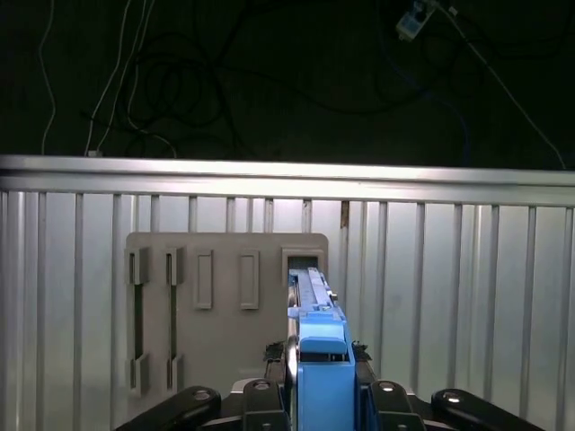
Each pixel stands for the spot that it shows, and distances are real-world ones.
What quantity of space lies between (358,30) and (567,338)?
3.582 ft

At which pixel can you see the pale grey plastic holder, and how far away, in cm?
[225,270], 36.1 cm

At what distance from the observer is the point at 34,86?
121.1cm

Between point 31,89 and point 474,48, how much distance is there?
1.51 metres

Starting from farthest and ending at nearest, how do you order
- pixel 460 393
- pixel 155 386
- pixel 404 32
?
pixel 404 32 → pixel 155 386 → pixel 460 393

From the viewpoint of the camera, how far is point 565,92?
3.874 ft

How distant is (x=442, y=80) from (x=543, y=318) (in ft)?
3.32

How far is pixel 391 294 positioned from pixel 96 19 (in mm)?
1356

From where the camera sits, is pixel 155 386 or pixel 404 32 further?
pixel 404 32

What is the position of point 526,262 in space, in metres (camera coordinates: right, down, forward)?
(0.253, 0.045, 0.373)

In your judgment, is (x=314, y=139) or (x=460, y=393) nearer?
(x=460, y=393)

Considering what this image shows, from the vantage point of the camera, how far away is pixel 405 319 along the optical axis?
37.3 centimetres

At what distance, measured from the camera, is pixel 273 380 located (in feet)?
0.38

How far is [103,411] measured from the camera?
1.229ft

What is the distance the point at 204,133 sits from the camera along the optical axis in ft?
3.91

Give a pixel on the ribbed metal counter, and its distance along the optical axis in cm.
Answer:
(449, 297), 37.3 cm

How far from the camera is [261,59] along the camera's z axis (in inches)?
46.18

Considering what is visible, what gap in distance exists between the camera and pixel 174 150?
1198 millimetres

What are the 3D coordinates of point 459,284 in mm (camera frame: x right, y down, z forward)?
(182, 68, 372)
